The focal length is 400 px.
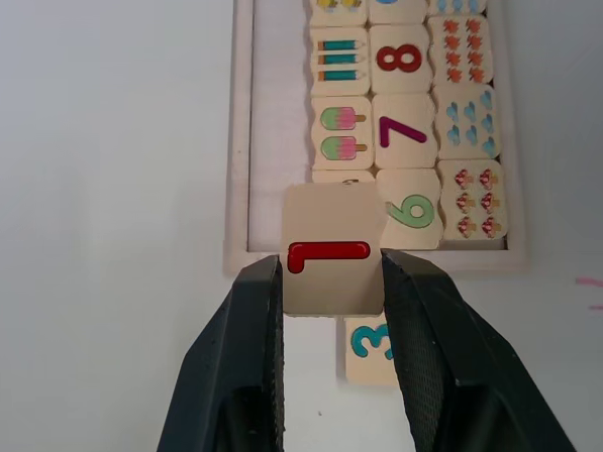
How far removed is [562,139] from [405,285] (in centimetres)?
15.3

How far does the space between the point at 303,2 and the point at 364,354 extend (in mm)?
168

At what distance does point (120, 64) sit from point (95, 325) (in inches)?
4.89

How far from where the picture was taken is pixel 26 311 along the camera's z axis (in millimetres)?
174

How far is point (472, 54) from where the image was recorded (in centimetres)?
18.8

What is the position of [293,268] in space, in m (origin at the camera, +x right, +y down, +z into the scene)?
(-0.002, 0.011, 0.099)

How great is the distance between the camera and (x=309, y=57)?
0.189 metres

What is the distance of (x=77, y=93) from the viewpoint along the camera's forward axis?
7.40 inches

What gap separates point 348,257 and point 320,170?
8.9 cm

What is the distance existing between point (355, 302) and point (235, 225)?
92mm

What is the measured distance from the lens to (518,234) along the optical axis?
0.589 ft

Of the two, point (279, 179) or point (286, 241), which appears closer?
point (286, 241)

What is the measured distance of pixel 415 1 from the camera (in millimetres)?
191

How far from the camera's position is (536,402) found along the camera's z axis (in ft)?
0.189

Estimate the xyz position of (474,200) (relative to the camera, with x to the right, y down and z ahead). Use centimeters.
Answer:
(7.7, -1.2, 17.9)

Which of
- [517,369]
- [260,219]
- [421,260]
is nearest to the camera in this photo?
[517,369]

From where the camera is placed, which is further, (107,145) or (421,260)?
(107,145)

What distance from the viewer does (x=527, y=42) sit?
19.3 cm

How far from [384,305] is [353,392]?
0.287 feet

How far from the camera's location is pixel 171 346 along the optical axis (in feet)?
0.566

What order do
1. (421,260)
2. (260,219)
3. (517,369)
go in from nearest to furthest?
(517,369) → (421,260) → (260,219)

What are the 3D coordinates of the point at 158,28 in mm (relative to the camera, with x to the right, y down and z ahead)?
(-71, -97, 193)
